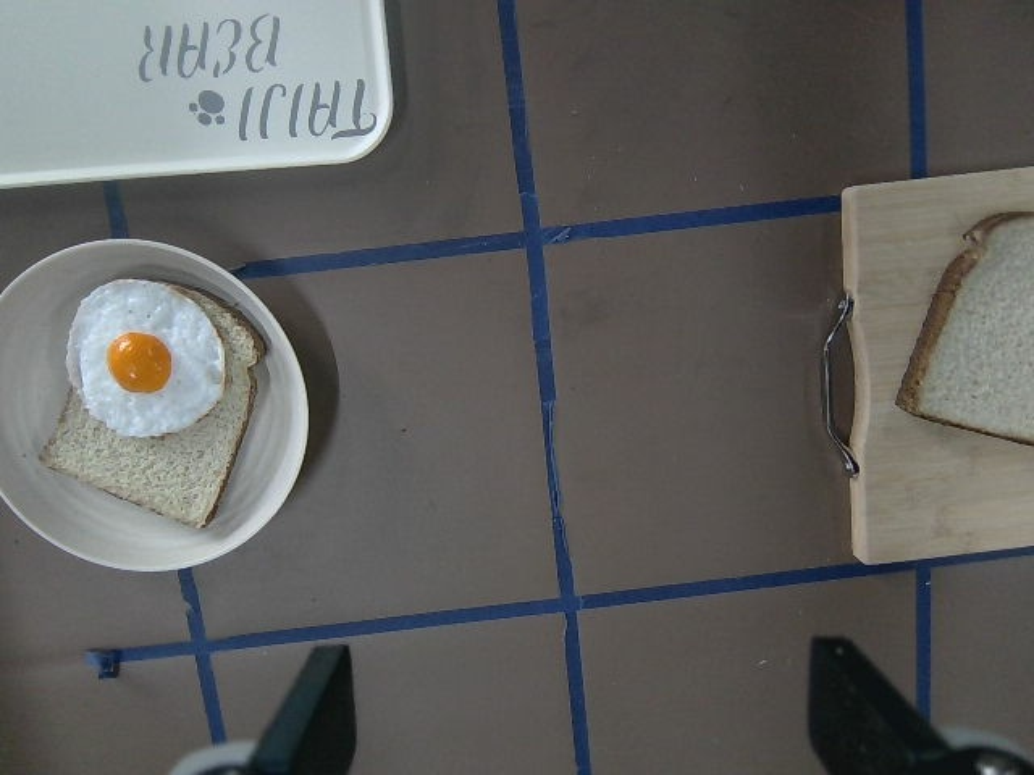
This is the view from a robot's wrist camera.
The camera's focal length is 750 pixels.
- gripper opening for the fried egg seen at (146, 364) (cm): 9.1
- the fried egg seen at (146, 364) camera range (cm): 43.1
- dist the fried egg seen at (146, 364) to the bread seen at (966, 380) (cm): 48.2
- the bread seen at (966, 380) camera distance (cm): 44.9
